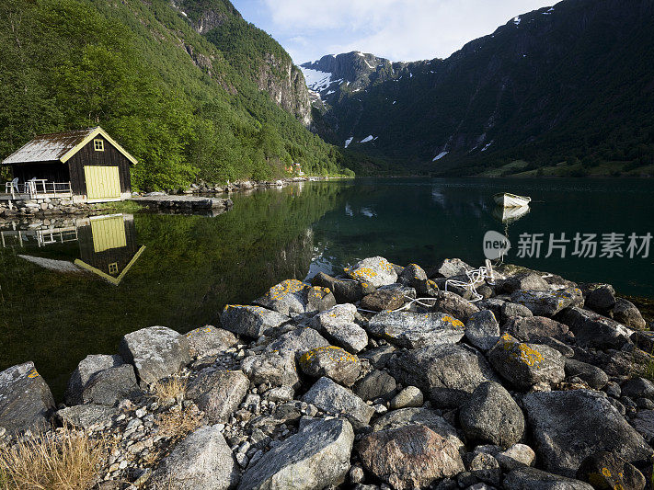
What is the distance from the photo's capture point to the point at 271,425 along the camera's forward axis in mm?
4851

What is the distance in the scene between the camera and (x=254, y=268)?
15.2 meters

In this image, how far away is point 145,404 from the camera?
5206mm

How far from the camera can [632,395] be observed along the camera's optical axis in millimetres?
5244

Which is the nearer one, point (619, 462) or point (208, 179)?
point (619, 462)

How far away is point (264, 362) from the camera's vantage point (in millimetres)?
6114

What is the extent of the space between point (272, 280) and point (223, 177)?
5827 centimetres

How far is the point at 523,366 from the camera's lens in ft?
17.9

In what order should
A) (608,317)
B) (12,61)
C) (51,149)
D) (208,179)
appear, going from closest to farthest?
1. (608,317)
2. (51,149)
3. (12,61)
4. (208,179)

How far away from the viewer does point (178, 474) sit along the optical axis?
3.72 metres

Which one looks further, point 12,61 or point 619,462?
point 12,61

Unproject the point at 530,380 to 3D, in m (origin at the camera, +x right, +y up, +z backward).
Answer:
(3.39, -2.26, -5.39)

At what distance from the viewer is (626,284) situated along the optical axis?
13760 mm

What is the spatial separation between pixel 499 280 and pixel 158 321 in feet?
37.1

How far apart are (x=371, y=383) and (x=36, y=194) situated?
131ft

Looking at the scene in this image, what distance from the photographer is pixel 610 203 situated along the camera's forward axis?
4171cm

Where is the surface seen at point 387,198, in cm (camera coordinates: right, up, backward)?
(1124, 880, -5951)

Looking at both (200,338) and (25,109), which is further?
(25,109)

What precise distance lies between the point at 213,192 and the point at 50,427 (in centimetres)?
6086

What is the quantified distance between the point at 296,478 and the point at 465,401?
9.48 ft

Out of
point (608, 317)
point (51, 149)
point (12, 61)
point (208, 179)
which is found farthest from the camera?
point (208, 179)

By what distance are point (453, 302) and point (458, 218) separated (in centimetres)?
2738

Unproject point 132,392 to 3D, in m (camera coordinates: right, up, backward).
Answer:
(-3.58, -2.70, -5.72)
